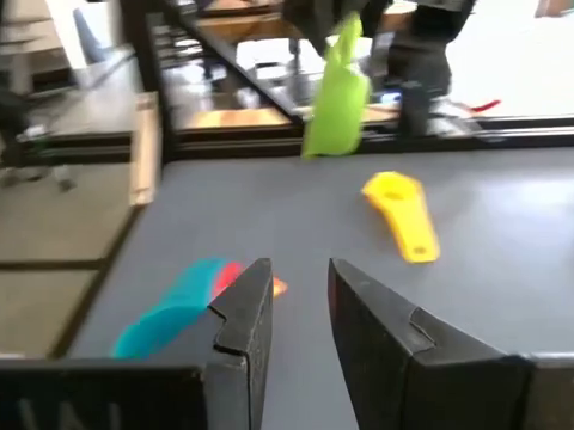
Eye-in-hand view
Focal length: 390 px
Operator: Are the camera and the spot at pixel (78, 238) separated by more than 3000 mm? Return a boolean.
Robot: False
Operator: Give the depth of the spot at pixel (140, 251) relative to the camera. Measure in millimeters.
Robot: Approximately 421 mm.
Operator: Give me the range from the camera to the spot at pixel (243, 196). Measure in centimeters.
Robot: Depth: 49.9 cm.
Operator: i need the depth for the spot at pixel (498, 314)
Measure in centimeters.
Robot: Roughly 33.2 cm.
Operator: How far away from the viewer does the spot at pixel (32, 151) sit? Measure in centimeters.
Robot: Depth: 58.7 cm.
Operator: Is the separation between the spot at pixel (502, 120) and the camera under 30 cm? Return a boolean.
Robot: False
